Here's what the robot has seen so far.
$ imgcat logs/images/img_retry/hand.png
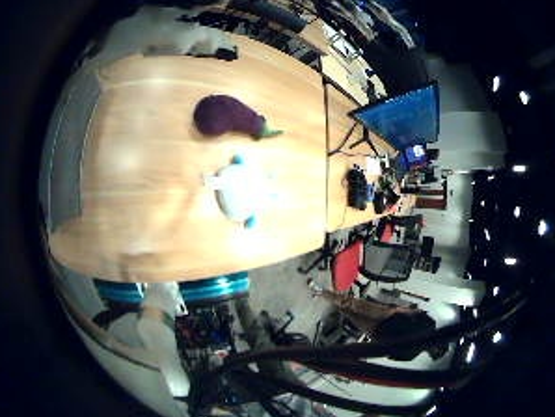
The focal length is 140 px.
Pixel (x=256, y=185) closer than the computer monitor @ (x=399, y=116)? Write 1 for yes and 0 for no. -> 1
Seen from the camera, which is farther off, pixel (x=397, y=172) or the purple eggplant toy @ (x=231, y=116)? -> Pixel (x=397, y=172)
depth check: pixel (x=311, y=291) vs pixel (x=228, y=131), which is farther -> Pixel (x=311, y=291)
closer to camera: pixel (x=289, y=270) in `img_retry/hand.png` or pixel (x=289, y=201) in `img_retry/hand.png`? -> Pixel (x=289, y=201) in `img_retry/hand.png`
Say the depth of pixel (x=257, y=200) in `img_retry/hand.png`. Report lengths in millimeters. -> Approximately 293 millimeters
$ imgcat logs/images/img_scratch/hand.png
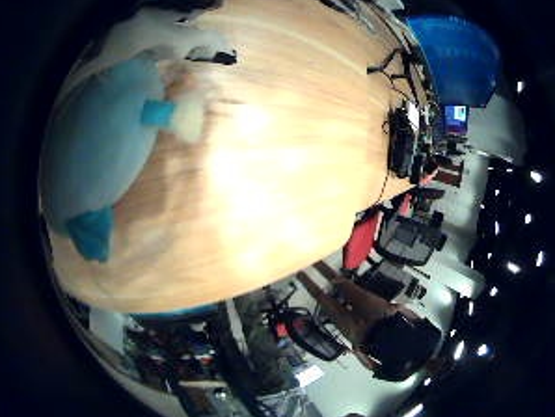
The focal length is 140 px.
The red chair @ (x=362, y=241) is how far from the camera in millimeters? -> Approximately 920 millimeters
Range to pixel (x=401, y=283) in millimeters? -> Approximately 1372 millimeters
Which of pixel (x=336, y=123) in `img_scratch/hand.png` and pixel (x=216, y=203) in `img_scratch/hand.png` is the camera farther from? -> Pixel (x=336, y=123) in `img_scratch/hand.png`
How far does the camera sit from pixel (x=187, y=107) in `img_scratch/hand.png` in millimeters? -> Approximately 79 millimeters
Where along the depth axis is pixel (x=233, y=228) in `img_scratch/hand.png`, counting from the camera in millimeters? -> Approximately 142 millimeters
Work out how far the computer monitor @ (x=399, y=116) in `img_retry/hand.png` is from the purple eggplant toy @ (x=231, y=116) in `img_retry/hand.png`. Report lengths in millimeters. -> Approximately 654 millimeters
